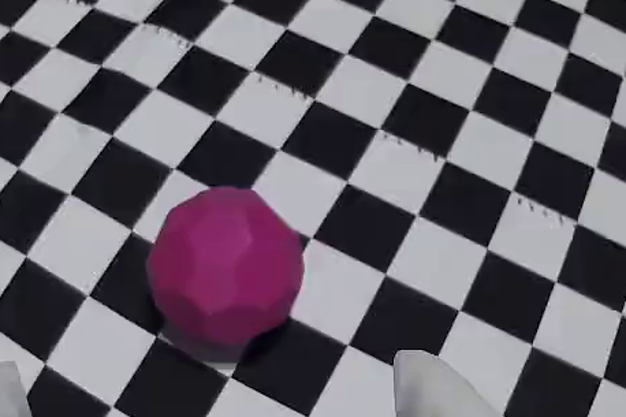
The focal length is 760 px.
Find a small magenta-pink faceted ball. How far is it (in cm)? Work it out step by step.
Location: (224, 264)
Edge pixels: (170, 212), (278, 324)
Size in the image = sqrt((278 - 170)^2 + (324 - 212)^2) = 156 px
Actual size: about 3.3 cm
Distance = focal length * actual size / size in the image = 760 * 3.3 / 156 = 16.1 cm
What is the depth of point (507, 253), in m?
0.188
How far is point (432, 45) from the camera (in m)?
0.220
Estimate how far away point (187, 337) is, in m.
0.171
